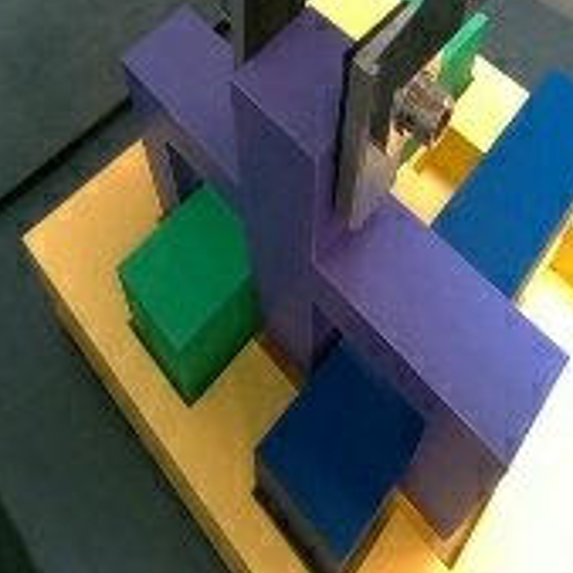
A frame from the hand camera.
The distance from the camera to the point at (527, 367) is 139 mm.
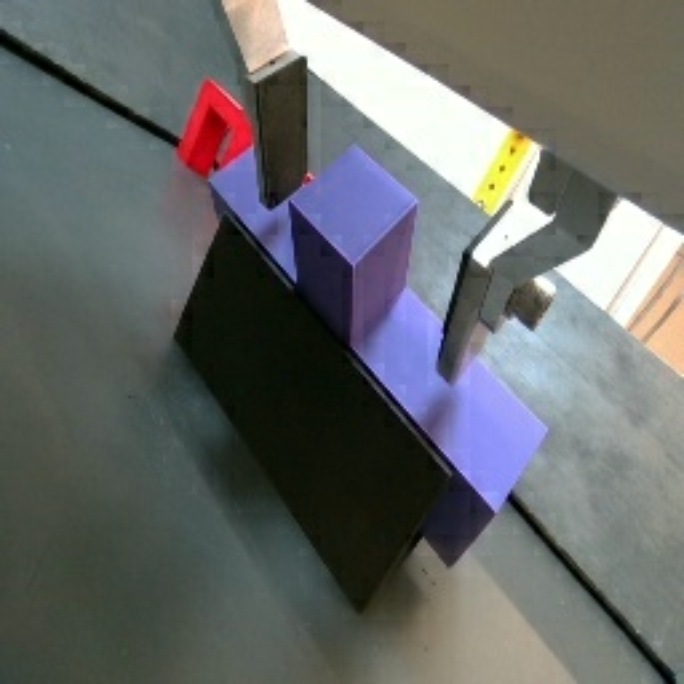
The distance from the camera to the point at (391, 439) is 139 mm.
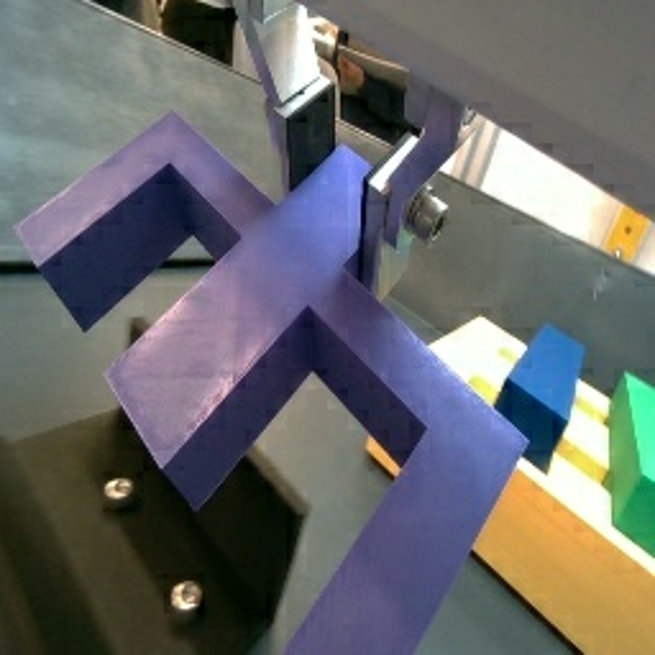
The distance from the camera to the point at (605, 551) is 200 mm.
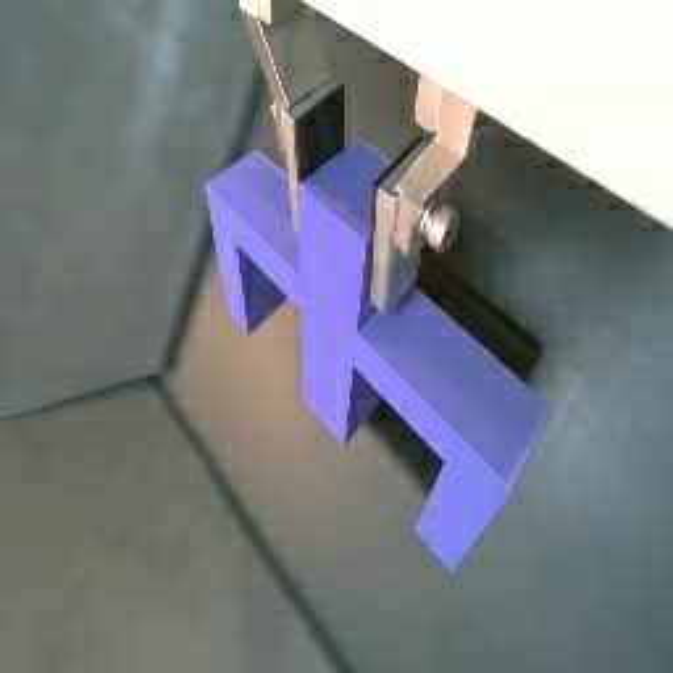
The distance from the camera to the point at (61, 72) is 319 mm.
